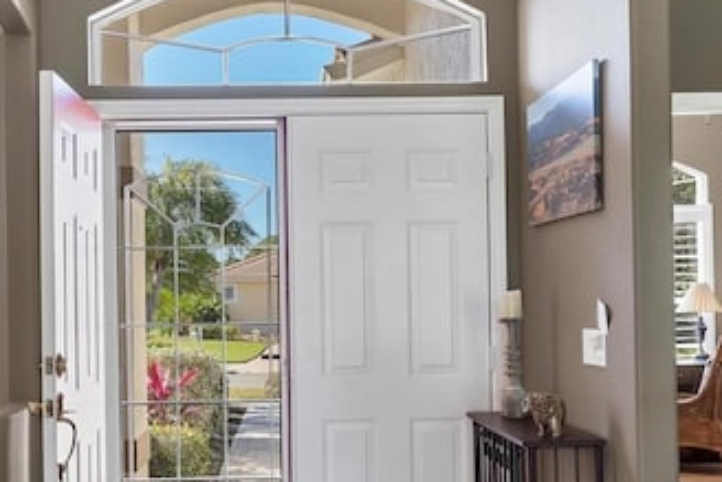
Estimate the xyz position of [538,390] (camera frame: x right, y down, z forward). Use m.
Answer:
(0.72, 0.62, 3.93)

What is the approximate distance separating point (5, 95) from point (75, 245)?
85 cm

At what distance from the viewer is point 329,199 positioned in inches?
162

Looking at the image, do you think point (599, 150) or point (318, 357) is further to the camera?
point (318, 357)

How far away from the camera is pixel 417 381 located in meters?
4.09

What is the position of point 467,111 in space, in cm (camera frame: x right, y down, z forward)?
(46, -56, 419)

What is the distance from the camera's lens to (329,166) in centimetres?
413

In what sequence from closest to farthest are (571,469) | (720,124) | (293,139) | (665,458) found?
1. (665,458)
2. (571,469)
3. (293,139)
4. (720,124)

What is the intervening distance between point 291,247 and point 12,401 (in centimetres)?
134

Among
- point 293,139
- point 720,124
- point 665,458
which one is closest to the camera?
point 665,458

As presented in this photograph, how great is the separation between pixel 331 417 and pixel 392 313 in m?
0.52

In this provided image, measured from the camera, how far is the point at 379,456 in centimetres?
405

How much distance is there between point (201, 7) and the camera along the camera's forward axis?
4.23 metres

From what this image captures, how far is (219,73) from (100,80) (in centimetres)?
52

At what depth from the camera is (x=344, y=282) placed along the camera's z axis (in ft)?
13.4

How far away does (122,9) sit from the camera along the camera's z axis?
4.15 meters

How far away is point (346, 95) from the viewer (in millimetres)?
4208

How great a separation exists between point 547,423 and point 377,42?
1924 millimetres

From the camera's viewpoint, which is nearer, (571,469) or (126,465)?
(571,469)

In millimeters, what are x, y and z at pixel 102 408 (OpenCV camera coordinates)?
(-1098, 709, 3941)

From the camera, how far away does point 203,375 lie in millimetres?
4429

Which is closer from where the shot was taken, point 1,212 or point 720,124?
point 1,212

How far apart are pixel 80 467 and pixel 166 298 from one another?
103 cm
